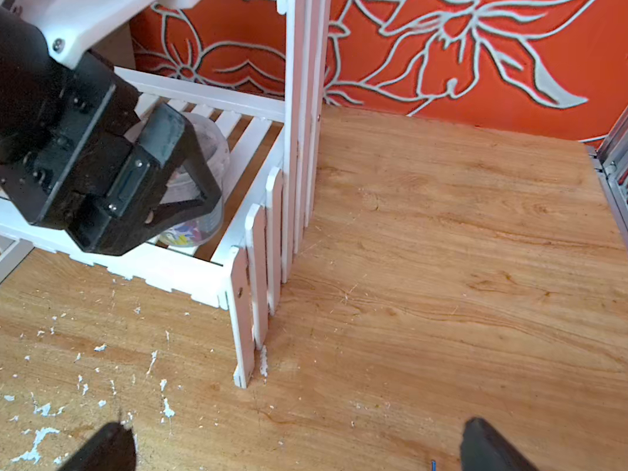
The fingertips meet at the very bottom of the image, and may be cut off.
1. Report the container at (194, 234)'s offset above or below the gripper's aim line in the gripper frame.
44 mm down
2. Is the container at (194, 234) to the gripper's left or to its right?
Left
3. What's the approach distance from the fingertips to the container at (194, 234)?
177 mm
